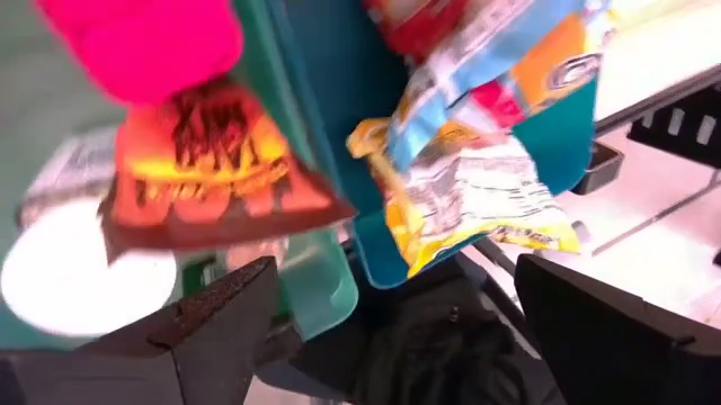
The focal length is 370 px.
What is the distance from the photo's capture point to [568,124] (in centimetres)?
25.9

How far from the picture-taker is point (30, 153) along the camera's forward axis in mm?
186

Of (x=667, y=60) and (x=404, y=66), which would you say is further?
(x=667, y=60)

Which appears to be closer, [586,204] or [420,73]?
[420,73]

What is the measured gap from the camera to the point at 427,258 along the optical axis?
0.19 meters

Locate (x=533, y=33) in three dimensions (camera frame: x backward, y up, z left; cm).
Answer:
(-13.6, 6.5, -6.4)

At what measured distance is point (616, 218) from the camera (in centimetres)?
170.9

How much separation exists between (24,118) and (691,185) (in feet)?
8.00

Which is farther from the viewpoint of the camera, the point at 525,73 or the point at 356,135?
the point at 356,135

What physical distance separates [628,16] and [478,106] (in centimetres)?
24.6

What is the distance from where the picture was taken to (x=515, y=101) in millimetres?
166

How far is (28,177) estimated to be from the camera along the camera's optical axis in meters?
0.19

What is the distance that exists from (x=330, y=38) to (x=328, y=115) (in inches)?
1.81

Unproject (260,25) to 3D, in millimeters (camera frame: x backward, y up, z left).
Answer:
(-182, 91, 52)

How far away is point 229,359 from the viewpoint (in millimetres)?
78

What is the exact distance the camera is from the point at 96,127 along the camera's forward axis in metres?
0.19
